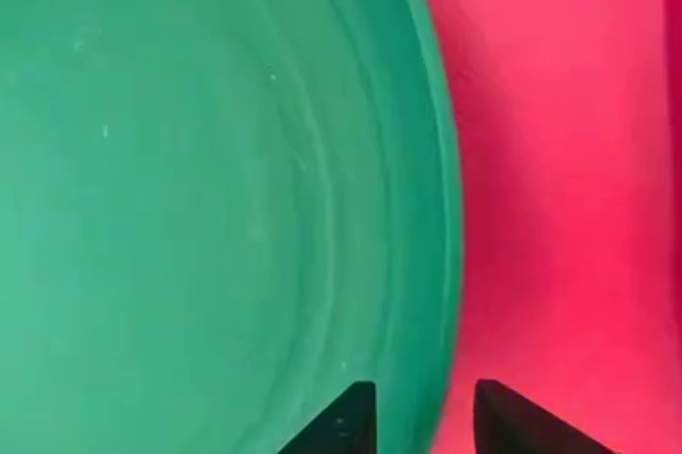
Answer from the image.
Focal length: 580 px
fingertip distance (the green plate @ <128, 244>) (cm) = 9.6
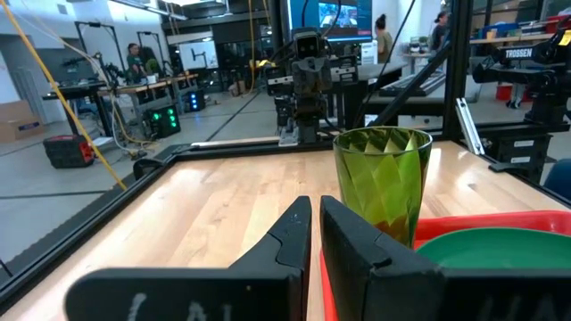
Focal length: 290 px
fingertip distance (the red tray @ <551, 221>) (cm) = 40.7
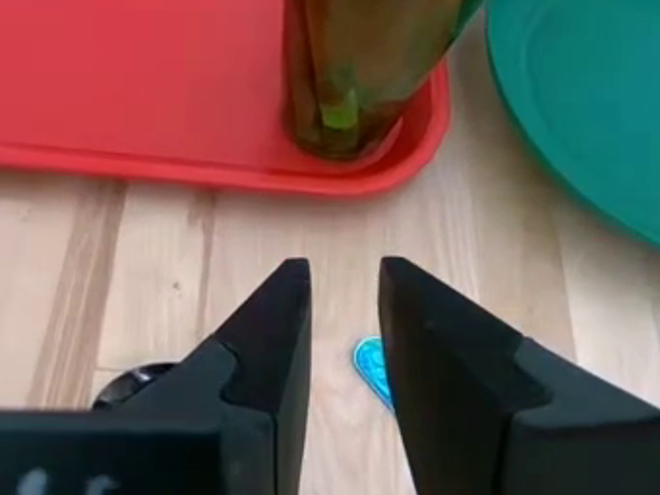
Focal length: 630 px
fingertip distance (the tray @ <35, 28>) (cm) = 31.3
